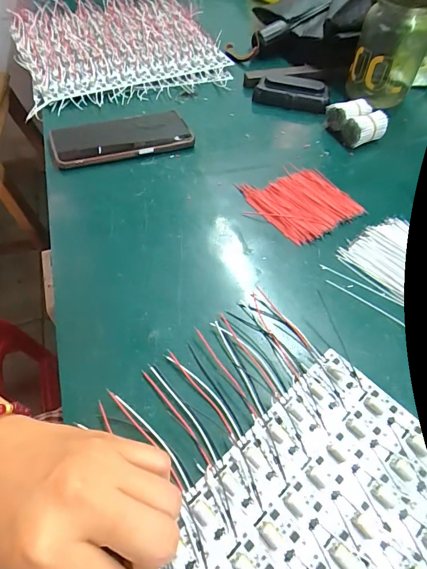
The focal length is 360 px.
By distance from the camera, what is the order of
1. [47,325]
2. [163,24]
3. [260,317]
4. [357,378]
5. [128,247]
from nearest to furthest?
1. [357,378]
2. [260,317]
3. [128,247]
4. [163,24]
5. [47,325]

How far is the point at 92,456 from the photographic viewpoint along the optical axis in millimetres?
178

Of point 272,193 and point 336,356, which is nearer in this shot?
point 336,356

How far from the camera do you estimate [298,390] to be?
0.268m

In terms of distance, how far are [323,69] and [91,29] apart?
37.6 centimetres

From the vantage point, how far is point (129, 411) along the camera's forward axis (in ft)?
0.805

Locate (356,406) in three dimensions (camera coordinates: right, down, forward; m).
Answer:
(0.104, 0.089, 0.262)

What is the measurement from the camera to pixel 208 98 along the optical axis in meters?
0.513

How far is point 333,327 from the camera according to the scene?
1.006ft

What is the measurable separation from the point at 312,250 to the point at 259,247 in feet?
0.170

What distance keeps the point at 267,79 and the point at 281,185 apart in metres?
0.209

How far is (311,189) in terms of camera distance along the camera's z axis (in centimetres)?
39.2

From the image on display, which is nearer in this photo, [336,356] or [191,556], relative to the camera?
[191,556]

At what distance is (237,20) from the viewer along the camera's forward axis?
0.904 meters

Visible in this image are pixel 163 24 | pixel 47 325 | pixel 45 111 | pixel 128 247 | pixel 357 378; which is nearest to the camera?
pixel 357 378

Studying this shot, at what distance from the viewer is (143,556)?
6.25 inches

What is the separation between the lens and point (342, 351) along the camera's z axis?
290mm

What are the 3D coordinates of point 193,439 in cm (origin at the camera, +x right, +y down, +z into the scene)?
(-1.4, 10.5, 24.5)

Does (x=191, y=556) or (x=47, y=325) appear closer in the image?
(x=191, y=556)

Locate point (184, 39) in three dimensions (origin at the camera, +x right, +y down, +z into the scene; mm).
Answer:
(-46, -392, 578)

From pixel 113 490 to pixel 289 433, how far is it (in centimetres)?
12.8

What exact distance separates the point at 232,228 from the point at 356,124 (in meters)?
0.217

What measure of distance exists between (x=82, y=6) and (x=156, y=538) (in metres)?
0.786
